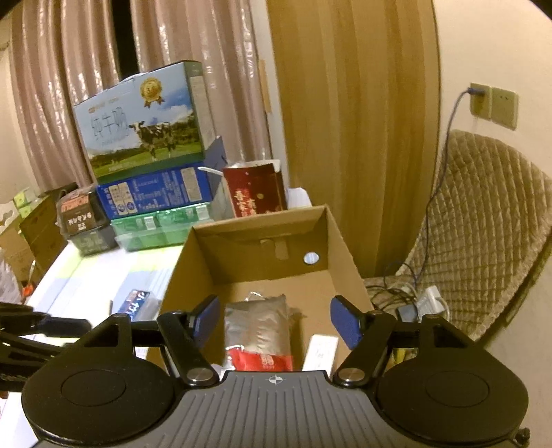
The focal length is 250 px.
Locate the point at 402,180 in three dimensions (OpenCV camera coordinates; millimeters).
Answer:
(383, -176, 689)

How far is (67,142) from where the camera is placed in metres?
1.13

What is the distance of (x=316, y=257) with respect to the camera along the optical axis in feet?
1.32

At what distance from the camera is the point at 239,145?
1313 millimetres

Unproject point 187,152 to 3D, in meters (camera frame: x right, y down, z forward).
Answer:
(-0.149, -0.154, 0.427)

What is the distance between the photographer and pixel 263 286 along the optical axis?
408mm

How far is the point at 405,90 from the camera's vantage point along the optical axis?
0.54 metres

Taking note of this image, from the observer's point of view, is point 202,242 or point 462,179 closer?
point 202,242

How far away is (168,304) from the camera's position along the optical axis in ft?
0.77

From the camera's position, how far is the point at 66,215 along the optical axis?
47.9 cm

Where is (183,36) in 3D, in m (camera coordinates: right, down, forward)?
(-0.458, -1.051, 0.985)

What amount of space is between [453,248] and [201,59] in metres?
1.34

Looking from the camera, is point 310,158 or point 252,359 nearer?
point 252,359

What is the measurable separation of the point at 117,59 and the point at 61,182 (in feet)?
2.93

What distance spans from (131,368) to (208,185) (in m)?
0.45

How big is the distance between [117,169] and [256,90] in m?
0.94

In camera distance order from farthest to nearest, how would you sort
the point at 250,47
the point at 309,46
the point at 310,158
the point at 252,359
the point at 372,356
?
the point at 250,47
the point at 310,158
the point at 309,46
the point at 252,359
the point at 372,356

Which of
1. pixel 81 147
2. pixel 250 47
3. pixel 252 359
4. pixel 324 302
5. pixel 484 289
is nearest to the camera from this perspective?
pixel 252 359

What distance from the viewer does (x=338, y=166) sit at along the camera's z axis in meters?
0.66

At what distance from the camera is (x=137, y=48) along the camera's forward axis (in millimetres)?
954

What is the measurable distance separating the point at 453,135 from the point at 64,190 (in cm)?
176.5

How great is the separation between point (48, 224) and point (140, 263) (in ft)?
3.26

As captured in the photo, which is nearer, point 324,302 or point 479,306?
point 324,302
